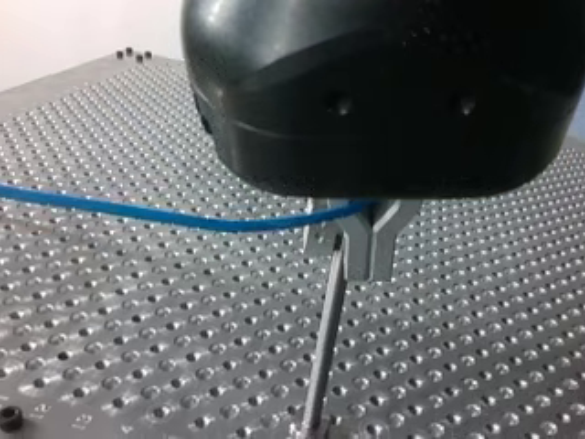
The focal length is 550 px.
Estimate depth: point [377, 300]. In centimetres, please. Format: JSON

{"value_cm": 37.0}

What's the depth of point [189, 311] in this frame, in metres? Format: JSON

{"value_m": 0.332}

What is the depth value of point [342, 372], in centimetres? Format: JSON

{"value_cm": 30.2}

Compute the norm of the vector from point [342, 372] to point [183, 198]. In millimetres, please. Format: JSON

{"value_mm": 222}

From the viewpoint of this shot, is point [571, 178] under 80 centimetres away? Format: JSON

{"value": true}

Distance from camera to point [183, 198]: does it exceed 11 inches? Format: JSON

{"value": true}

